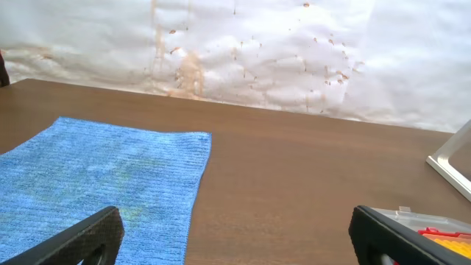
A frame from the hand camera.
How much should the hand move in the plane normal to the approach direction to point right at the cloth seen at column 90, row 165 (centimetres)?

Move the gripper 22.7 cm left and 13.1 cm down.

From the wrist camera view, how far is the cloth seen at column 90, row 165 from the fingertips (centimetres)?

I'd put it at 33.8 cm.

